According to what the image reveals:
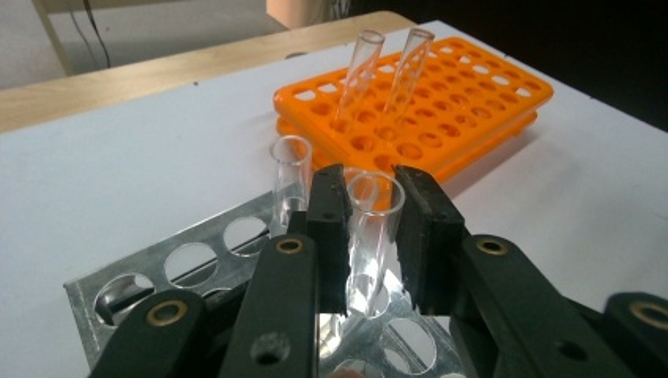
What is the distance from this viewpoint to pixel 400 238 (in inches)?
3.65

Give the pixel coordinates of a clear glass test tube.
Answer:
(371, 243)

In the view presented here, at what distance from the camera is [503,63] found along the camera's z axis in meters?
0.345

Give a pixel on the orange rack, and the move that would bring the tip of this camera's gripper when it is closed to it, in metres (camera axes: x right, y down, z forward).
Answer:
[475,95], offset (0.116, -0.086, 0.192)

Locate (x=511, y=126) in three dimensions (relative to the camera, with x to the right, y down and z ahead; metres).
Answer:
(0.156, -0.055, 0.300)

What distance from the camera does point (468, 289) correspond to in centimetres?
7.0

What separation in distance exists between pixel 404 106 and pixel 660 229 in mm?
241

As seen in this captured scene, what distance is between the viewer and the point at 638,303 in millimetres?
60

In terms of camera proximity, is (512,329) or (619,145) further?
(619,145)

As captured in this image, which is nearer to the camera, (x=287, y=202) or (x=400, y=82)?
(x=287, y=202)

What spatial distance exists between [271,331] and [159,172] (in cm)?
23.6

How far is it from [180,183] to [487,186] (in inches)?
9.65

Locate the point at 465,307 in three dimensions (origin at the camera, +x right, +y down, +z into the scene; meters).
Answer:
(0.029, 0.026, 0.075)

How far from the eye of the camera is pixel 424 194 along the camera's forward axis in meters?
0.090

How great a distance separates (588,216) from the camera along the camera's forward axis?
0.279 metres

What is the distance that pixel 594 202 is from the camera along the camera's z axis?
0.291 m

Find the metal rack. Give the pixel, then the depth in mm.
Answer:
[196, 257], 117 mm

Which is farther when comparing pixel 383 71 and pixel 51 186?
pixel 383 71

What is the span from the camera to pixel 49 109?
1.030ft

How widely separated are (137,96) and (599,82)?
1059mm
